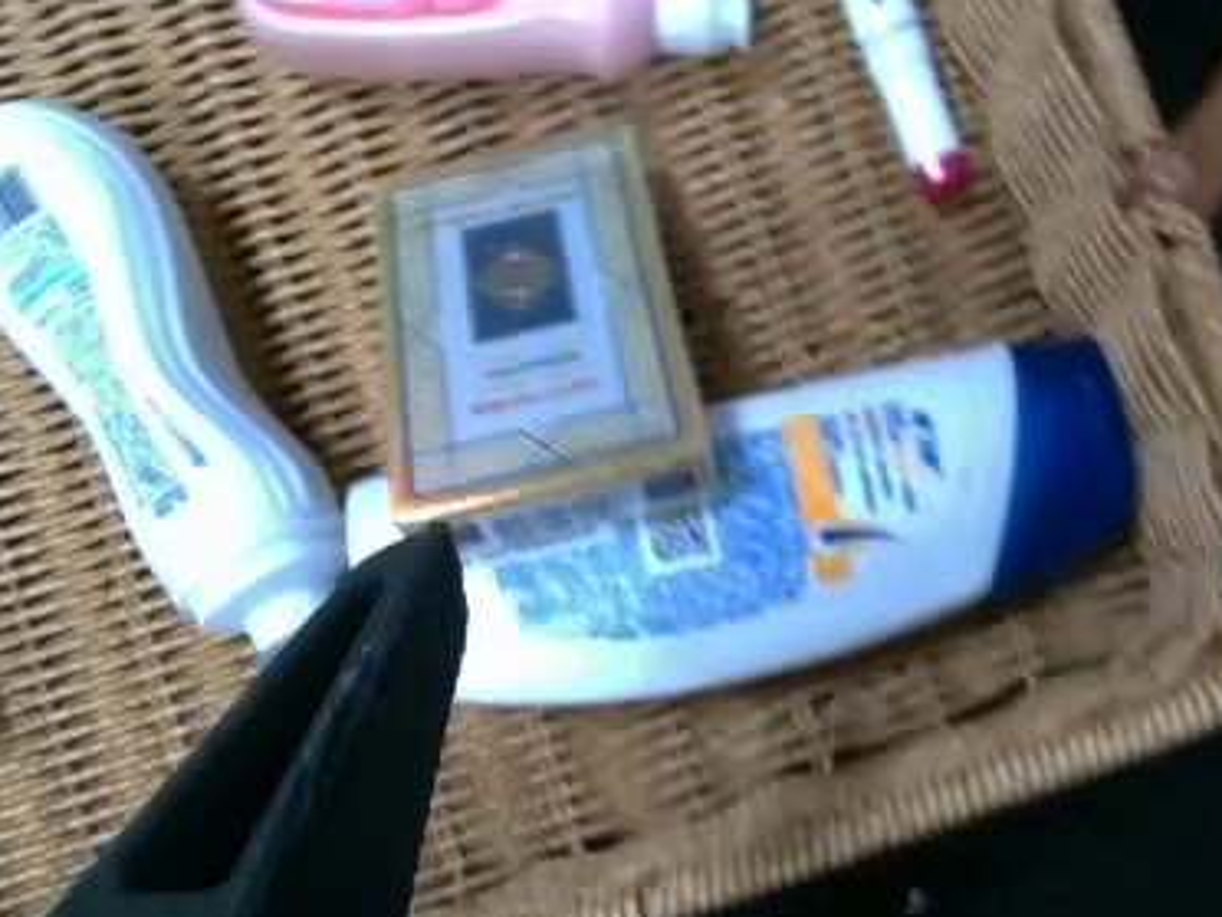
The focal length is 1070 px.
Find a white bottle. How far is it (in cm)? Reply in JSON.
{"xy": [106, 356], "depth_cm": 22.7}
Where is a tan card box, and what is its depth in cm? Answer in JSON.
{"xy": [530, 340], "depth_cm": 21.7}
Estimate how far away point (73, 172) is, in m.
0.231
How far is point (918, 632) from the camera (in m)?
0.257
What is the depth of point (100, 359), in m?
0.227
